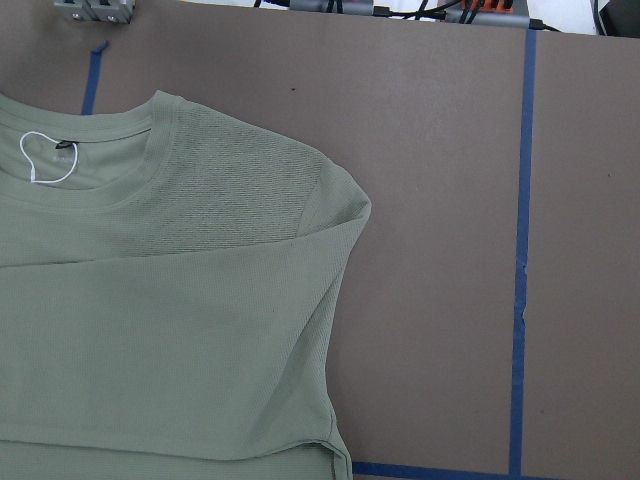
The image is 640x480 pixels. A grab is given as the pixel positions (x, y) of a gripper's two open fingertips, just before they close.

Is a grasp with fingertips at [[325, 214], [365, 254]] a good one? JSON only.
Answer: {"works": true}

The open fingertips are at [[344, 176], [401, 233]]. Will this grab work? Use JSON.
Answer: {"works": false, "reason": "slips"}

